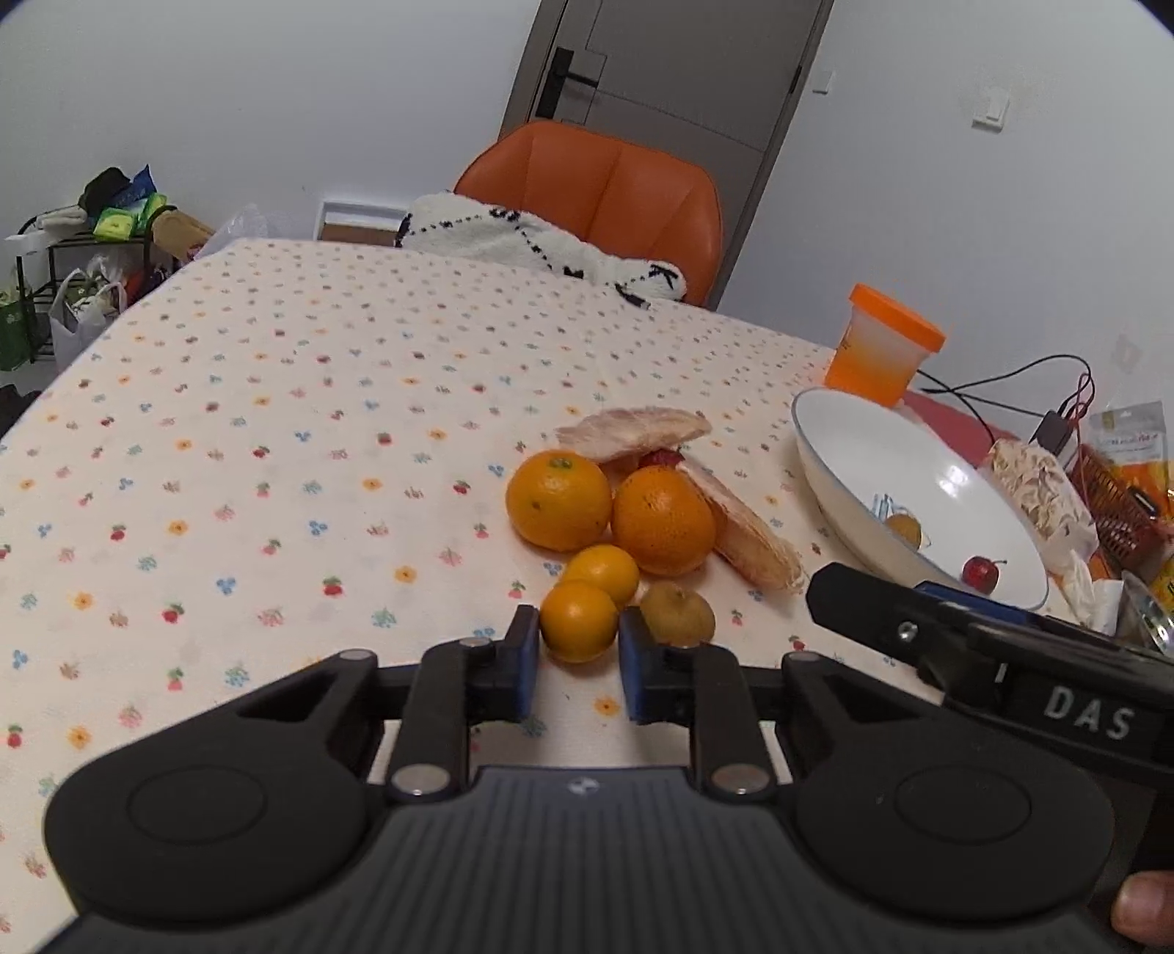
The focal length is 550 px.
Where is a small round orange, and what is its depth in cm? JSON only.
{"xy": [577, 617], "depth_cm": 14.5}
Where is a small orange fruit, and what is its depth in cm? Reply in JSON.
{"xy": [560, 494], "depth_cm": 19.0}
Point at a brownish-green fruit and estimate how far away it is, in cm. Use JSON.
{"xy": [679, 617], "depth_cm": 16.7}
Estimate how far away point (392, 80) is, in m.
1.152
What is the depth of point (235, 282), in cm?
31.4
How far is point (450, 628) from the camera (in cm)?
16.5
